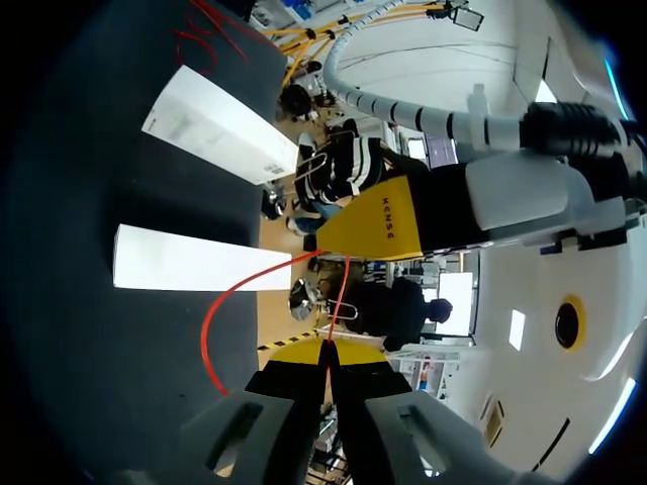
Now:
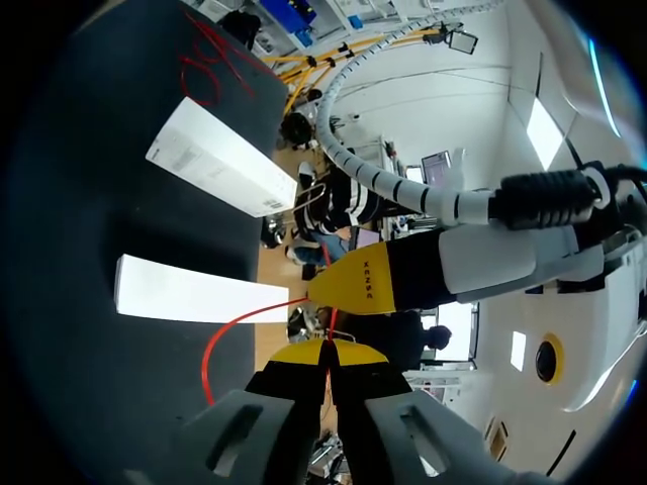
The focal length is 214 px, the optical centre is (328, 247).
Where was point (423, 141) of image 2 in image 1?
hidden
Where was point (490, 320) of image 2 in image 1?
[491, 296]
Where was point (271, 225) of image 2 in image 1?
[271, 196]
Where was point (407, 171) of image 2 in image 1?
[409, 143]
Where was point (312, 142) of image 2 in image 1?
[312, 114]
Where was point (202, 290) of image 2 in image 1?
[202, 257]
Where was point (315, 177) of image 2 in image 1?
[316, 148]
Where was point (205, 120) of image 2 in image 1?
[203, 86]
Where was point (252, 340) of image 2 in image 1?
[254, 311]
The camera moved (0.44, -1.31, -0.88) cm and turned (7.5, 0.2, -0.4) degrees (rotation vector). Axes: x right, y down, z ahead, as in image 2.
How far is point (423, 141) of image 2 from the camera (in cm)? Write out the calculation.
Match in image 1: hidden, so can't triangulate
Depth by eye: about 283.5 cm
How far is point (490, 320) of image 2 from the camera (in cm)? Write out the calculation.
Match in image 1: (491, 296)
Lens distortion: too large to triangulate
Depth by eye: about 359.3 cm
